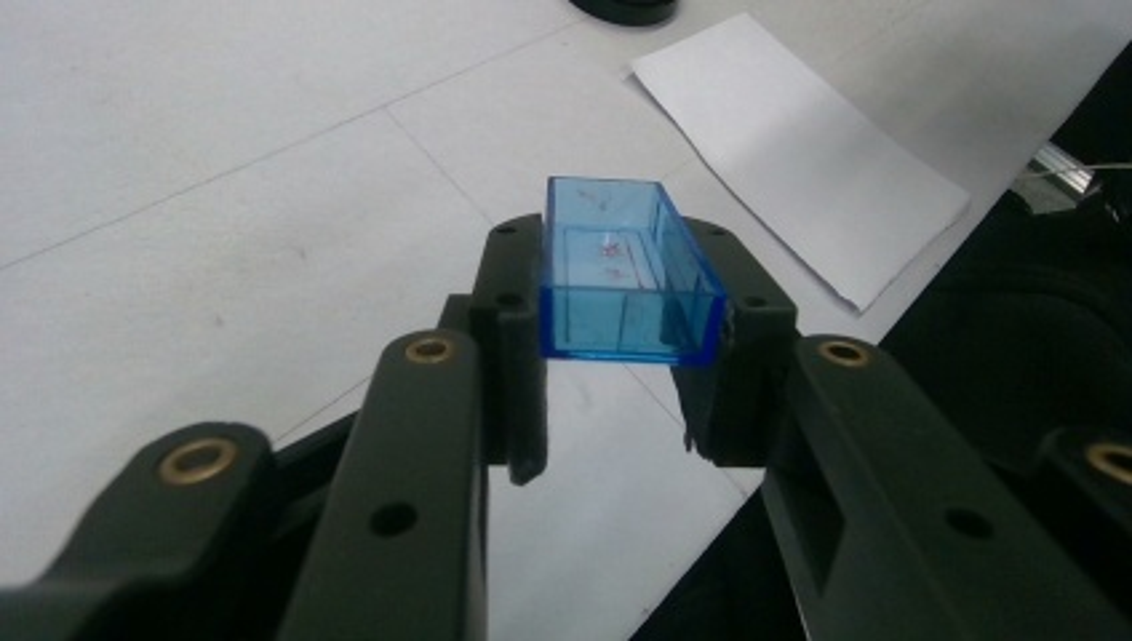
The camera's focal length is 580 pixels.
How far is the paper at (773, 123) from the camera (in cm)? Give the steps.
True span ≈ 15.0 cm
Edges: (683, 40), (914, 255)
Span in pixels = sqrt((914 - 683)^2 + (255 - 40)^2) = 316 px
Distance = focal length * true span / span in pixels = 580 * 15.0 / 316 = 27.5 cm
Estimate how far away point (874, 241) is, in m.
0.254
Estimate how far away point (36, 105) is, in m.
0.196
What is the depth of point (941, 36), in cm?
34.7
